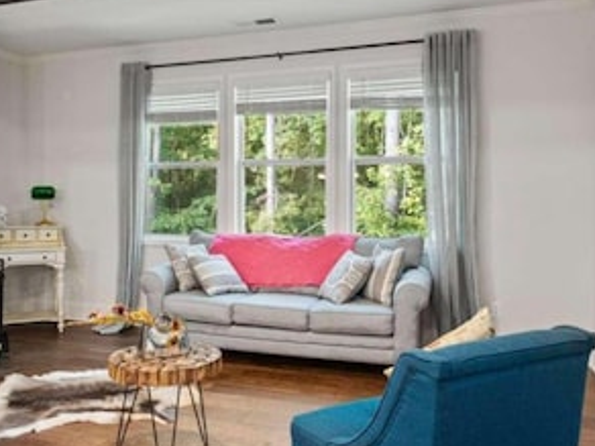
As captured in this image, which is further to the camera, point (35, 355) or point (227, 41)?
point (227, 41)

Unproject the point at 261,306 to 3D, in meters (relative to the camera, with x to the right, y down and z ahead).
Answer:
(-0.28, 0.60, 4.36)

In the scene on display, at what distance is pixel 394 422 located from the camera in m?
1.70

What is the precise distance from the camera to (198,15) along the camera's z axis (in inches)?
183

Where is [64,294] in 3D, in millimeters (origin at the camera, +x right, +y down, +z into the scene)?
(-2326, 707, 5746)

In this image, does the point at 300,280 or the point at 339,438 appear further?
the point at 300,280

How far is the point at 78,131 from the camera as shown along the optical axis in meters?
5.80

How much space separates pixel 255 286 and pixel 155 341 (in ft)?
6.78

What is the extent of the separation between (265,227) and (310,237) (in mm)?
483

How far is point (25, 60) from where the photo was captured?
5.91 meters

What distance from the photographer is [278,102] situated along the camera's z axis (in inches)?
209

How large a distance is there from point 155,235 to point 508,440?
4.42 m

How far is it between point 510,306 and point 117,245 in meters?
3.52

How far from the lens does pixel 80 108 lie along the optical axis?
5.78 metres

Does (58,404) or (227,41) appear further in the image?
(227,41)

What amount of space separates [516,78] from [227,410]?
10.8 ft

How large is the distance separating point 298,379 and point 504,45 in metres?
2.98

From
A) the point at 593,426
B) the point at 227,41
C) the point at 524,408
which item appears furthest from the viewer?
the point at 227,41

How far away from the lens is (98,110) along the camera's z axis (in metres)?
5.73

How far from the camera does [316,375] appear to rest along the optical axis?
4.27m

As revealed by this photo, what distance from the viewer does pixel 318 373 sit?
4319 millimetres

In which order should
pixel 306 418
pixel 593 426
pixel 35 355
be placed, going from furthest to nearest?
pixel 35 355 → pixel 593 426 → pixel 306 418

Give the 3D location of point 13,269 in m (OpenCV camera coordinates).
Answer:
(-2.74, 0.45, 5.51)
